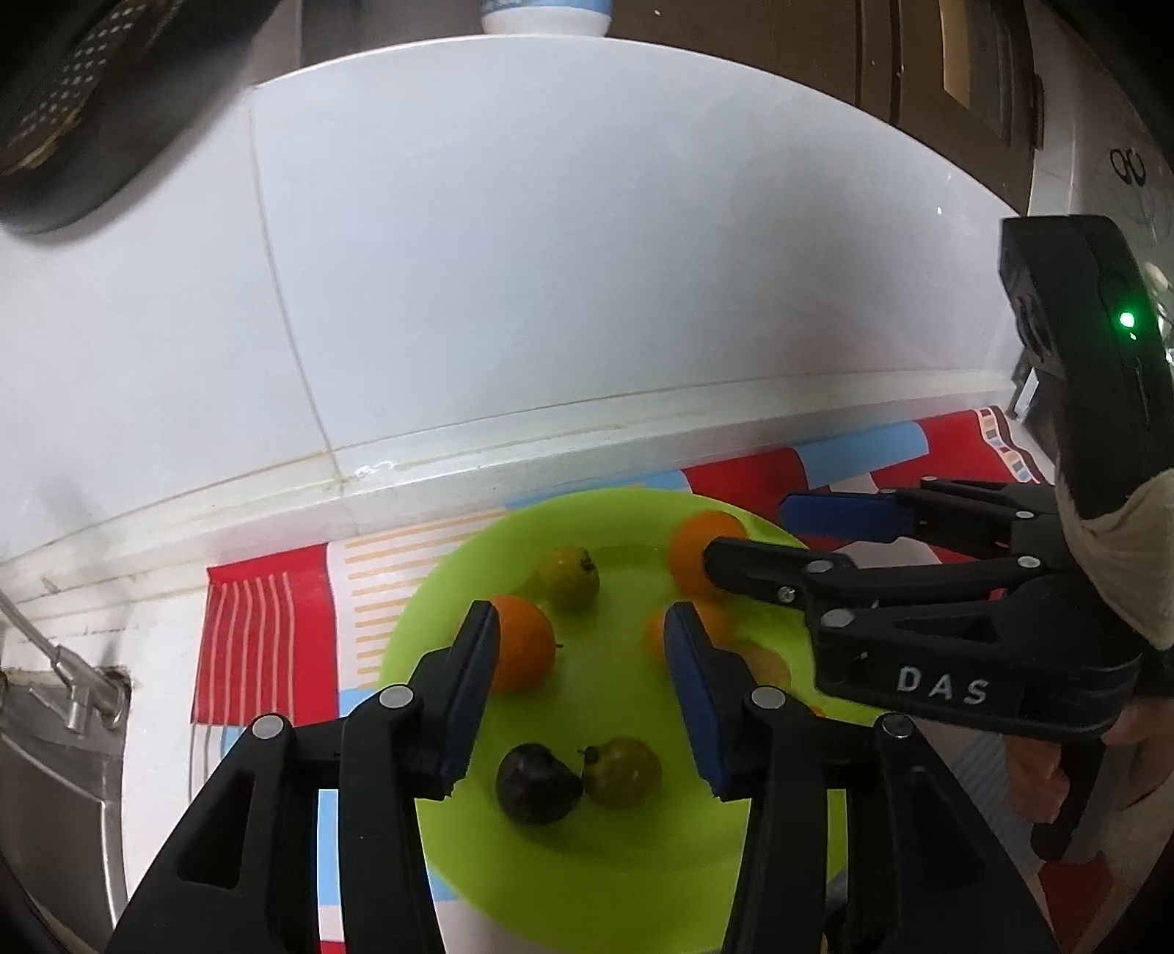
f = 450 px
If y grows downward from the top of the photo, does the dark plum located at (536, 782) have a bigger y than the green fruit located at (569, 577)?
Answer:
yes
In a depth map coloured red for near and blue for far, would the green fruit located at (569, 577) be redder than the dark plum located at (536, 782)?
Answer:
no
